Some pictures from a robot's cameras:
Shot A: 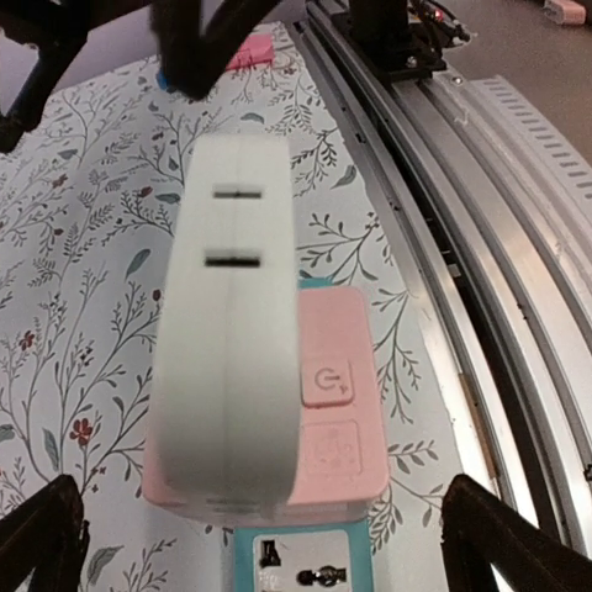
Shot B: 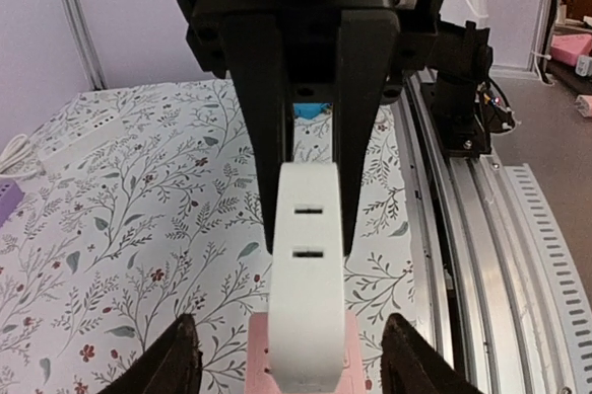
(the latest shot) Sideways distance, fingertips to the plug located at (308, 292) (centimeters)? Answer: right by 0.4 cm
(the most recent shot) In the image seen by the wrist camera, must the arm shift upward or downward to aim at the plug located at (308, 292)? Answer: up
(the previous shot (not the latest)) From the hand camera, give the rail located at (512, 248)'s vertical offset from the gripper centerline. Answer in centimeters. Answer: up by 2.0 cm
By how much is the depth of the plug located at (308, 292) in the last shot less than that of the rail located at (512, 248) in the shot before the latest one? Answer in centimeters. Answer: 14.2 cm
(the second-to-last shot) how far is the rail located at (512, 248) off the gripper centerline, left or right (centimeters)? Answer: right by 14.3 cm
